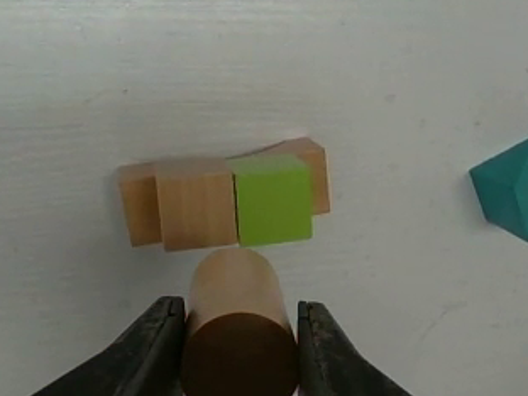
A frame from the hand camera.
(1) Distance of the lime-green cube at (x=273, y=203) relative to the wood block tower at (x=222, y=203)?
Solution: 1.7 centimeters
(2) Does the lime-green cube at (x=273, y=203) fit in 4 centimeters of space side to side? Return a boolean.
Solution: true
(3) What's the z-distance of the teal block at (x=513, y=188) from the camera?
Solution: 26.0 centimeters
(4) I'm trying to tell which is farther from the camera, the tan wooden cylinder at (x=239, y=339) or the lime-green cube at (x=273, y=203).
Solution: the lime-green cube
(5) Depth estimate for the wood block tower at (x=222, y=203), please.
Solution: 21.6 centimeters
